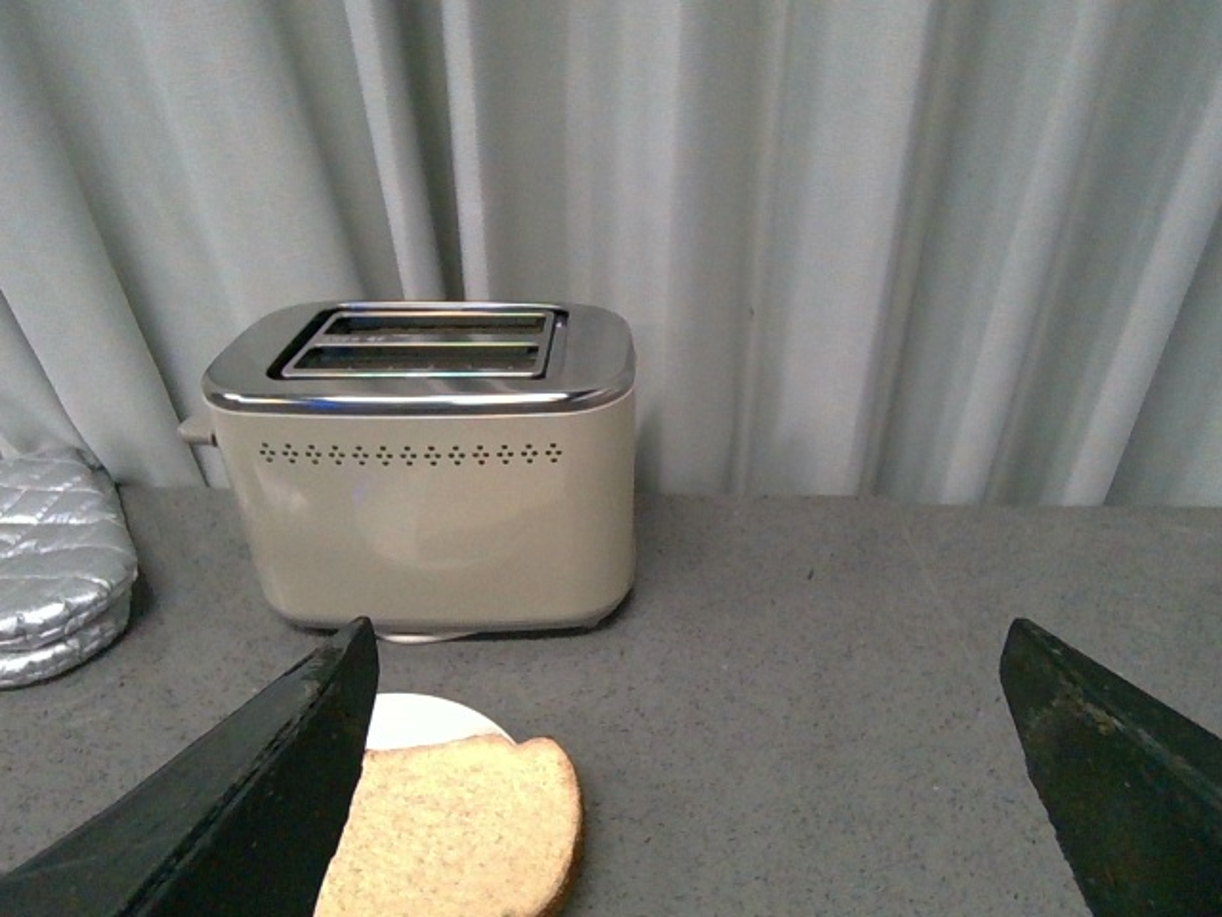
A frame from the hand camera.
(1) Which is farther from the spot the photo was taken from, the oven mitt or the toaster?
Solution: The oven mitt.
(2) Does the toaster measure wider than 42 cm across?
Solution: No.
